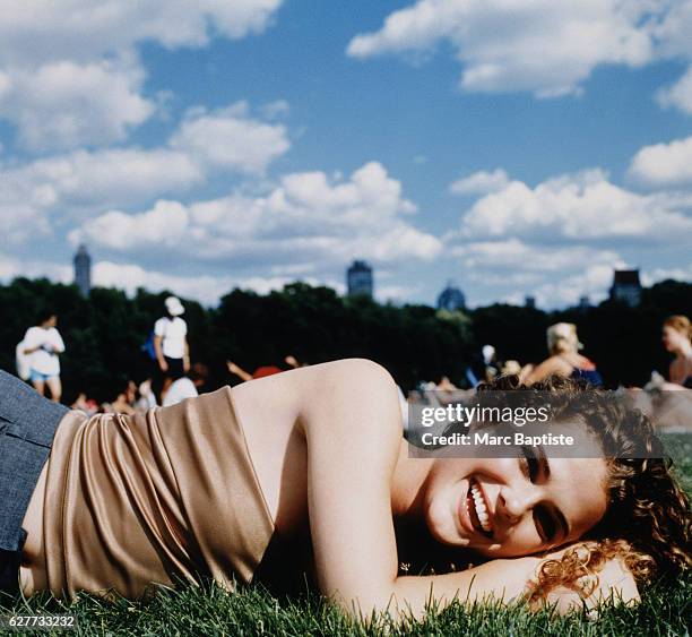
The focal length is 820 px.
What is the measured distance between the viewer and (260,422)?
2.83 m

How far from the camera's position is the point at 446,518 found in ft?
9.01

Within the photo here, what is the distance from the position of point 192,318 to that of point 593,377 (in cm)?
5088

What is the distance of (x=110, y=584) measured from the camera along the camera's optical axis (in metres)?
2.89

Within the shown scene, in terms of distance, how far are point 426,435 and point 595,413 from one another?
1.60 m

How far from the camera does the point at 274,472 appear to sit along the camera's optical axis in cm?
277

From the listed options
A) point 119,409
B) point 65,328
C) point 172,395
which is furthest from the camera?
point 65,328

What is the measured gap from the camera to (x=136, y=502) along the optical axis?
278 cm

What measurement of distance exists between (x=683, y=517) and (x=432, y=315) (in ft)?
253

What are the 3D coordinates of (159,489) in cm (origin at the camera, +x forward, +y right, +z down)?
(278, -63, 58)

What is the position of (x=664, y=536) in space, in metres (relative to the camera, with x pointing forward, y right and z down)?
(3.05, 1.19, 0.81)

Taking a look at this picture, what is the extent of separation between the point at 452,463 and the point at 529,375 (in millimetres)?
10274

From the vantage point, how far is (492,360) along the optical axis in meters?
17.9

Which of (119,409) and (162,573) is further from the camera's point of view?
(119,409)

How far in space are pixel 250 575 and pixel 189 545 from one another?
0.24m

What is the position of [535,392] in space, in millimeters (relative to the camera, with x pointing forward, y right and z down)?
(3178, 736, 285)

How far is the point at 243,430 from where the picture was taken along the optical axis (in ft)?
9.22

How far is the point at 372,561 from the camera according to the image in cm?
250

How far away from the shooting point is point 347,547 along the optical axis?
8.20 feet

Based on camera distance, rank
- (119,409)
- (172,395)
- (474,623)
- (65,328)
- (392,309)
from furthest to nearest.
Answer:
(392,309)
(65,328)
(119,409)
(172,395)
(474,623)

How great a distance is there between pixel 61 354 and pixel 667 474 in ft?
176

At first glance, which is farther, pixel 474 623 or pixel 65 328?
pixel 65 328
